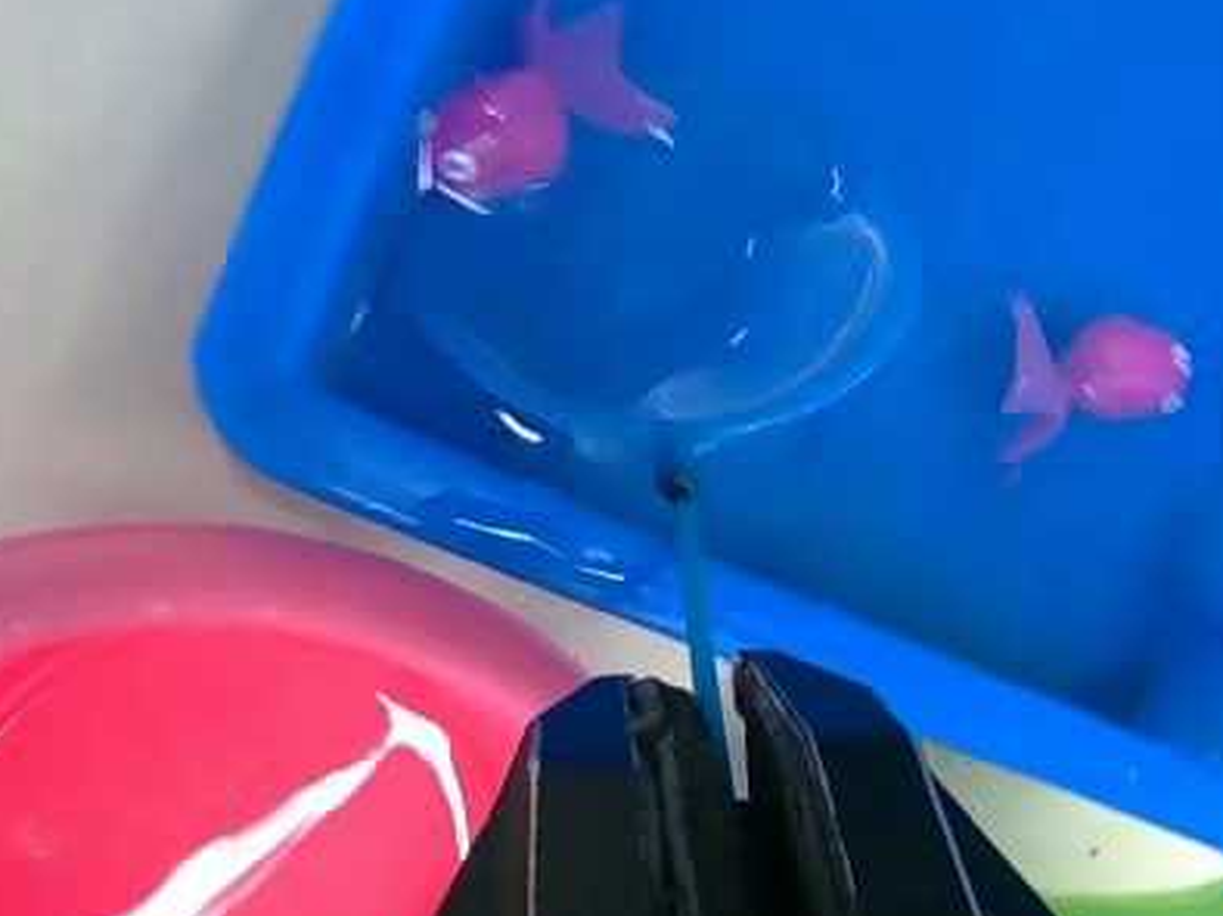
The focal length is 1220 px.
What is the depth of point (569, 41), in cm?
19.1
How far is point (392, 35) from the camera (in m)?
0.14
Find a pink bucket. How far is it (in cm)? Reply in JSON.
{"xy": [41, 877], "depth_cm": 17.8}
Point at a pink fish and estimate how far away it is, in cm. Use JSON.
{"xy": [1125, 371], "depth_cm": 21.7}
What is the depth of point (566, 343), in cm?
19.1
